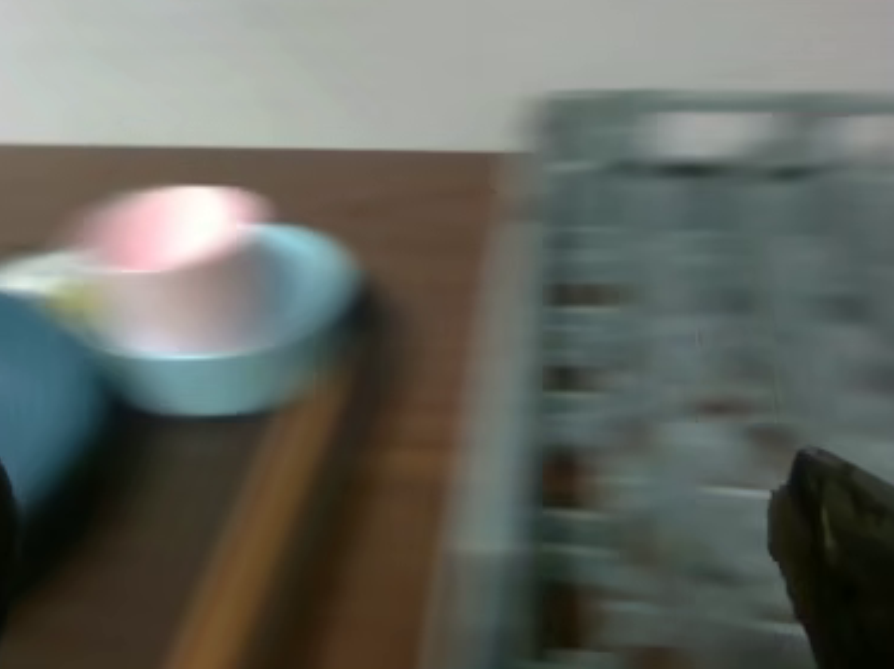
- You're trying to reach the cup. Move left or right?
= left
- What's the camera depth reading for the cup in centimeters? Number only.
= 37.4
